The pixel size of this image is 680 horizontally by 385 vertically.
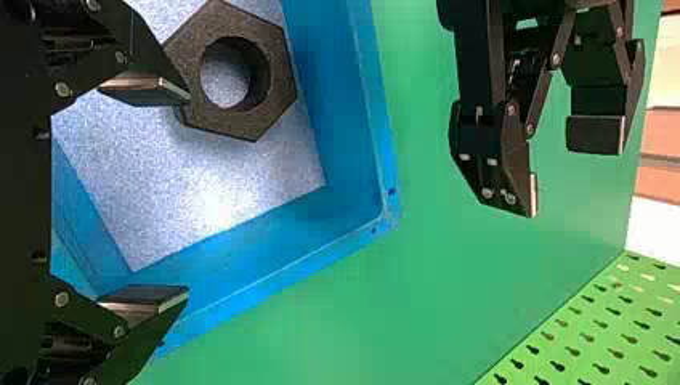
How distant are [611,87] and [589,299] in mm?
789

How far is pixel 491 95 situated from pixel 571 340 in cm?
76.5

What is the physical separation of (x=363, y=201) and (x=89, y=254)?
20.1 cm

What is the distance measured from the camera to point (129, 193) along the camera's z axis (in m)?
0.266

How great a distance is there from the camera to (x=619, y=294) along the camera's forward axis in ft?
2.480

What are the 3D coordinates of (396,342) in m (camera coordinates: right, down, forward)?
(0.081, 0.216, 0.508)

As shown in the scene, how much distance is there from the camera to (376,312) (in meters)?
0.467

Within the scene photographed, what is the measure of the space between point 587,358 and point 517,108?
74.1 centimetres

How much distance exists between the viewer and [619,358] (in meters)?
0.657

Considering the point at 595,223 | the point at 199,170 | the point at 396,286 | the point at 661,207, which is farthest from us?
the point at 661,207

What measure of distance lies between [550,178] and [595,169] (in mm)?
151

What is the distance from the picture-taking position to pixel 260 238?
0.960 ft

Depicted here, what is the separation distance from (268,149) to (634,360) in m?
0.761

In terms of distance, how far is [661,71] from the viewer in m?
2.064

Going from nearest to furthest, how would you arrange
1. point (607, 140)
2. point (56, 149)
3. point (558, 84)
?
1. point (607, 140)
2. point (56, 149)
3. point (558, 84)

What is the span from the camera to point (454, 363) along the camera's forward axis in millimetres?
603

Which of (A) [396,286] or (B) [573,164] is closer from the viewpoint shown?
(A) [396,286]

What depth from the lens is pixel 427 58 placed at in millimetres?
393

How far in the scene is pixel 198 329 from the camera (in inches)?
9.18

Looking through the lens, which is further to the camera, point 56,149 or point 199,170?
point 199,170

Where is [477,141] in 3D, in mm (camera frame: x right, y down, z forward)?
(54, -21, 137)

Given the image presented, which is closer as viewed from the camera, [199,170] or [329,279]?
[199,170]

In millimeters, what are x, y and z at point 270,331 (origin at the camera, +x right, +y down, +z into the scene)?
(-80, 152, 388)
